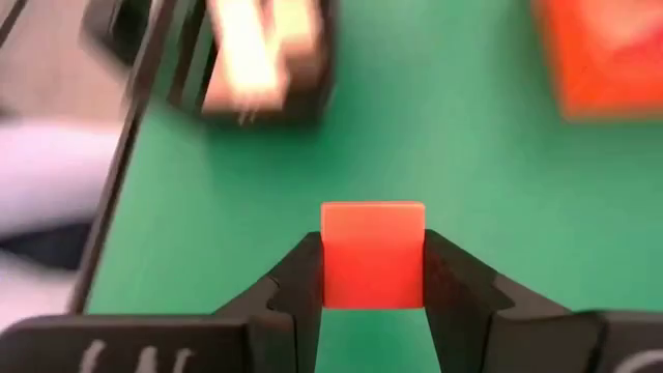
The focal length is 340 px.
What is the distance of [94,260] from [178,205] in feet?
0.198

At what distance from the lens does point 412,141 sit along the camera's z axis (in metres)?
0.205

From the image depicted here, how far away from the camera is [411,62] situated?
0.744ft

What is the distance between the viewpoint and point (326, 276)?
9.8 cm

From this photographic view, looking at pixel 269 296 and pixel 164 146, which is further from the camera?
pixel 164 146

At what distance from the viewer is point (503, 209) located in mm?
182

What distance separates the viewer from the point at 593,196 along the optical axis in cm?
17.8

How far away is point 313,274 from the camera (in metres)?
0.078

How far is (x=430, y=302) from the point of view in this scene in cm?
8.7

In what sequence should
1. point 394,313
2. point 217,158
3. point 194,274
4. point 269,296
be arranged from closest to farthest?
point 269,296 → point 394,313 → point 194,274 → point 217,158

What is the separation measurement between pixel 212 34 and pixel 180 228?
0.138 m

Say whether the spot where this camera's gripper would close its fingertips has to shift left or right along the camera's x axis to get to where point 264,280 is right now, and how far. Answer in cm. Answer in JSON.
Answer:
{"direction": "left", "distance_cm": 2.5}

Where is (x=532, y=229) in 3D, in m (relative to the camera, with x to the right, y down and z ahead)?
(0.105, 0.022, 0.176)

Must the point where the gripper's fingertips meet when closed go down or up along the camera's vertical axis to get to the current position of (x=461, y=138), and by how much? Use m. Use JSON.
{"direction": "up", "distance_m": 0.048}

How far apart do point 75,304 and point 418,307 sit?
20.3cm

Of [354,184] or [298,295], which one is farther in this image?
[354,184]

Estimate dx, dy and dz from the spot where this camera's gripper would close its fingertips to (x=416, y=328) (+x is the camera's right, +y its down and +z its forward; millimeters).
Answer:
(31, 51, 57)

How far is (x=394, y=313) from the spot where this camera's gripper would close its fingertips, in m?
0.078

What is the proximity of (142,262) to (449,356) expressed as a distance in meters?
0.185

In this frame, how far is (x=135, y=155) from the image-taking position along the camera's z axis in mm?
227

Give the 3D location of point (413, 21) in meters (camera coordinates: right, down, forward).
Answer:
(0.058, -0.120, 0.239)

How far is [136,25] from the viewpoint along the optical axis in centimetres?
24.2

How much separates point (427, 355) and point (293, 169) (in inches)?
4.92

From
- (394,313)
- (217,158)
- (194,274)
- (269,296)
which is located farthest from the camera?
(217,158)

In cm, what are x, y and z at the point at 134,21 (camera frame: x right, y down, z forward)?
(-14.3, -12.1, 24.0)

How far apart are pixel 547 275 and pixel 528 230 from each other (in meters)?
0.023
